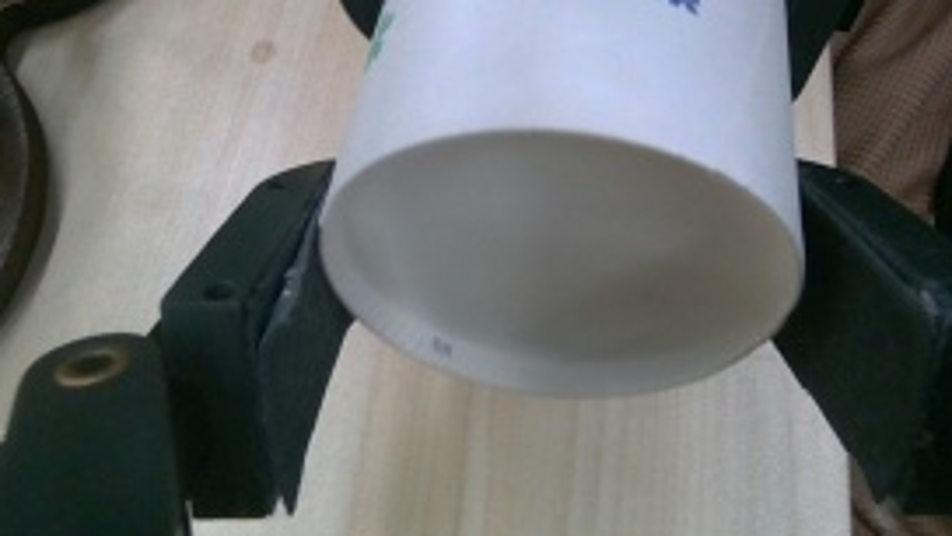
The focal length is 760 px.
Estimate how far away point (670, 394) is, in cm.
16.8
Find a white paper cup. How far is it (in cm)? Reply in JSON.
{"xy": [561, 243], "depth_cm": 6.8}
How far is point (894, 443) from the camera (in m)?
0.069
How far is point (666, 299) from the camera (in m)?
0.071
